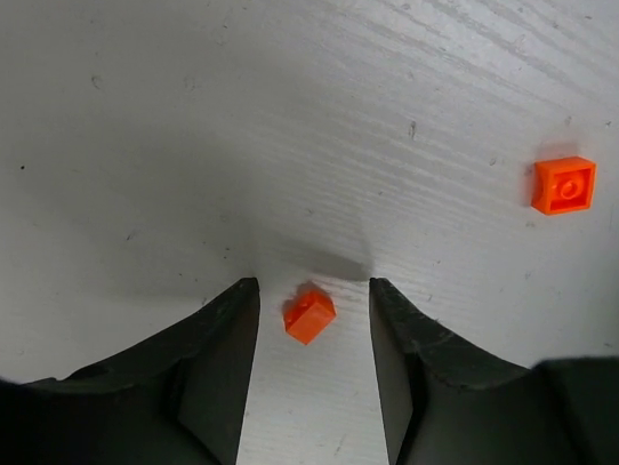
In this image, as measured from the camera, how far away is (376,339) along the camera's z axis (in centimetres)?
12.6

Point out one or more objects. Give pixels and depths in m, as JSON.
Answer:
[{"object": "tiny orange lego", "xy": [308, 314], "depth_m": 0.150}]

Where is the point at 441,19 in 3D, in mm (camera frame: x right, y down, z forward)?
(37, -60, 124)

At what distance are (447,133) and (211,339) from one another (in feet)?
0.306

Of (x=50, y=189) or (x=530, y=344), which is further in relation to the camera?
(x=530, y=344)

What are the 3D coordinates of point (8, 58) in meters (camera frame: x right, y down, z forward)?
(-0.077, -0.044, 0.117)

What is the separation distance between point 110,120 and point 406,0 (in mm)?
88

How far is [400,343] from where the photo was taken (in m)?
0.087

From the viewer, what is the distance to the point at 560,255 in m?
0.160

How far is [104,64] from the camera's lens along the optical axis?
120 mm

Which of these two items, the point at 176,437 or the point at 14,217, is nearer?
the point at 176,437

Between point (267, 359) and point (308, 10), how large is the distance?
0.380 feet

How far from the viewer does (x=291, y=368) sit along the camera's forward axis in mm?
167

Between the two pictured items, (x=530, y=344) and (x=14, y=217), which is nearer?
(x=14, y=217)

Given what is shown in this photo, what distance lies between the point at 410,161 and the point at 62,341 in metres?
0.130

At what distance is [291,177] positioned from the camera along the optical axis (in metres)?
0.138

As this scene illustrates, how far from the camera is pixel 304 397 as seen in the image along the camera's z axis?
0.173m

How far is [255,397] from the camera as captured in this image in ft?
0.560
